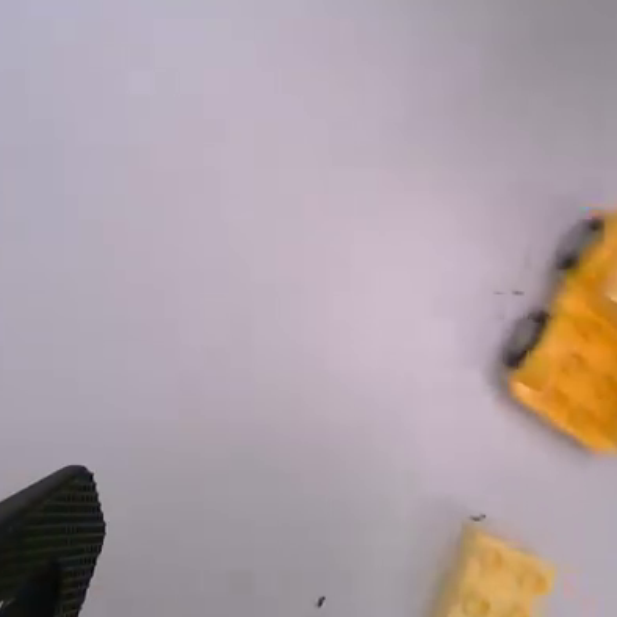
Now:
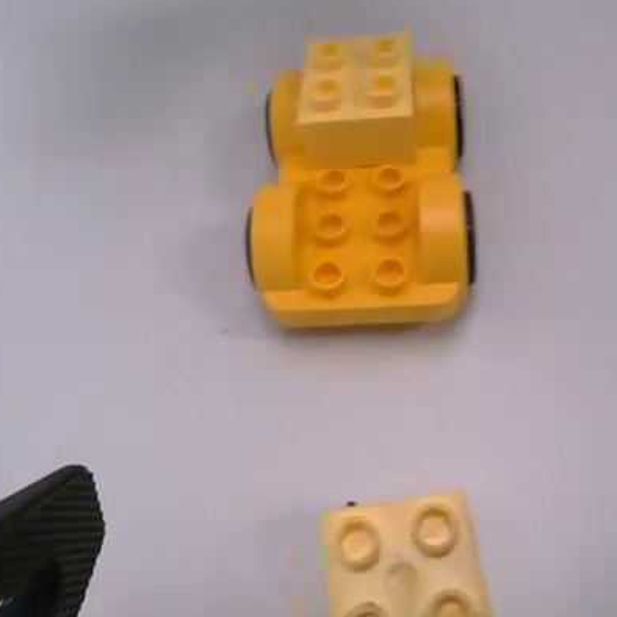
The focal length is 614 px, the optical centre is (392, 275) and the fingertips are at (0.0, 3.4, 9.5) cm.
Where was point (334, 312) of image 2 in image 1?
[543, 415]
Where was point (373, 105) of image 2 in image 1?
out of view
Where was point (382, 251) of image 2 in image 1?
[592, 398]
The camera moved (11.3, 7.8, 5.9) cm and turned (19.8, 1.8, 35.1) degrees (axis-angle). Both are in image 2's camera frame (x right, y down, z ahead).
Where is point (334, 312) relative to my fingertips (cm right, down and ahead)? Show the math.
Same point in image 1: (543, 415)
Lens distortion: small
Corrected for the turn = (543, 415) rotated by (-19.8, -1.8, -35.1) degrees = (666, 522)
Shift in x = 666 - 334 = 332 px
Pixels from centre = 666 - 392 = 274 px
Depth = (focal length * move right - pixels from centre * move ahead) / shift = (614 * 11.3 - 274 * 5.9) / 332 = (6938.2 - 1616.6) / 332 = 5321.6 / 332 = 16.0 cm
Right of the camera = (x - centre x) * depth / focal length = (334 - 392) * 16.0 / 614 = -1.5 cm
Down from the camera = (y - centre y) * depth / focal length = (312 - 275) * 16.0 / 614 = 1.0 cm
Offset = (right, down, depth) - fingertips = (-1.5, 1.0, 16.0) - (0.0, 3.4, 9.5) = (-1.5, -2.4, 6.5) cm
Between the fingers? no
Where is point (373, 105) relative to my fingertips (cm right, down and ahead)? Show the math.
Same point in image 1: out of view, so can't triangulate
Depth ≈ 16.7 cm
Right of the camera = (x - centre x) * depth / focal length = (373 - 392) * 16.7 / 614 = -0.5 cm
Down from the camera = (y - centre y) * depth / focal length = (105 - 275) * 16.7 / 614 = -4.6 cm
Offset = (right, down, depth) - fingertips = (-0.5, -4.6, 16.7) - (0.0, 3.4, 9.5) = (-0.5, -8.0, 7.2) cm
Between the fingers? no
